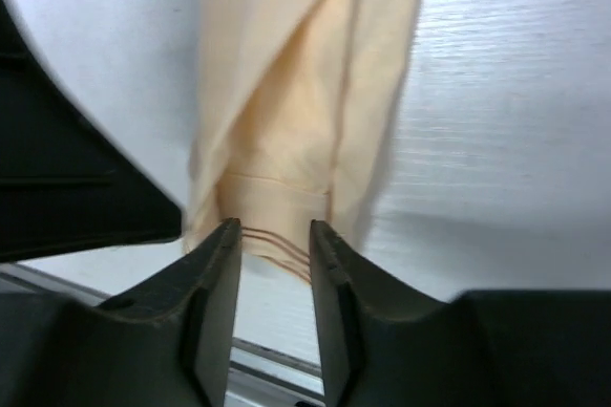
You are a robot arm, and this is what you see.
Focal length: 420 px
forward distance from the jaw tips along the gripper's pointing direction to the cloth @ (310, 3) (mm)	70
the cloth @ (310, 3) left-right offset from the gripper axis (mm)	right 16
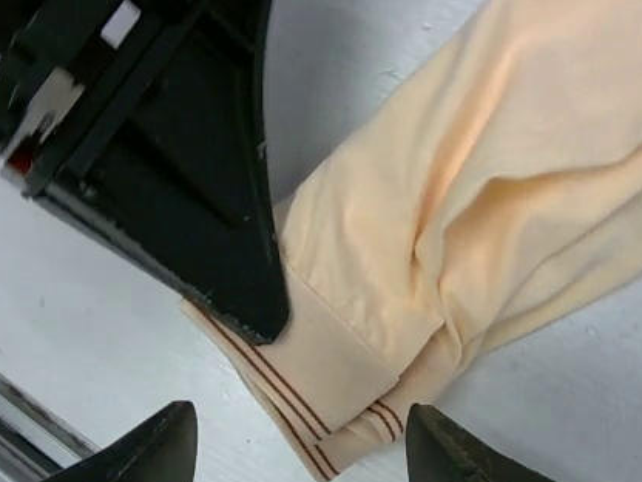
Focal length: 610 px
forward distance from the jaw tips along the gripper's pointing direction to the cloth @ (607, 115) (mm)	91
the cloth @ (607, 115) left-right offset from the gripper axis (mm)	right 99
